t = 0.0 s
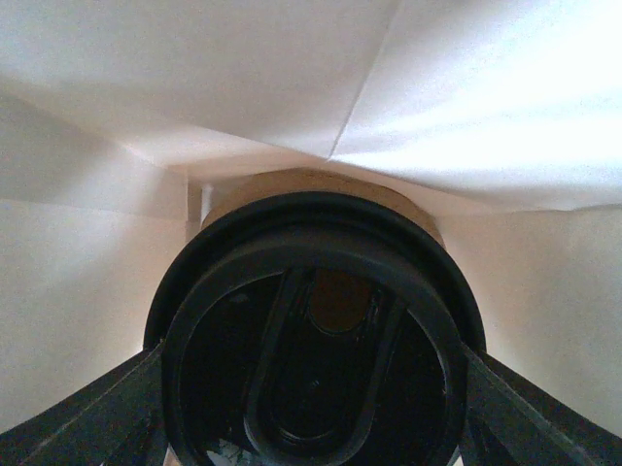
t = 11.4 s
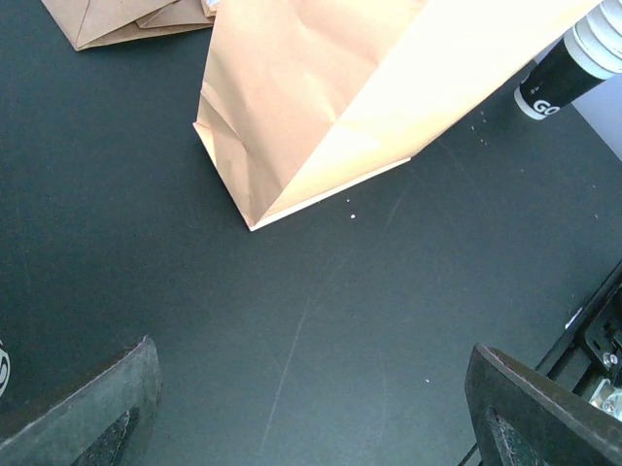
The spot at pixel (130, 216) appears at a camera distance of 29.7 cm.
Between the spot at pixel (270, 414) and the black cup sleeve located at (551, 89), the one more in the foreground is the spot at pixel (270, 414).
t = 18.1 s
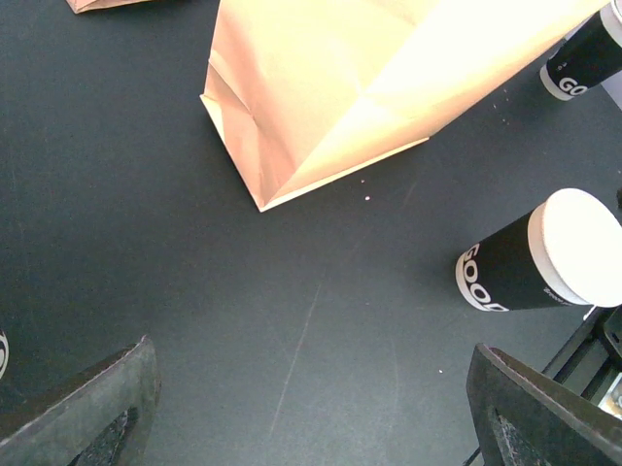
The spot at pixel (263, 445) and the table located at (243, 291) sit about 10.5 cm from each other.
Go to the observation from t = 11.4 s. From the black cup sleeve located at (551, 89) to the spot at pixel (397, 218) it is 32.7 cm.
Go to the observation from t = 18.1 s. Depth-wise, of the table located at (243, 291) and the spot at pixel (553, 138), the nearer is the table located at (243, 291).
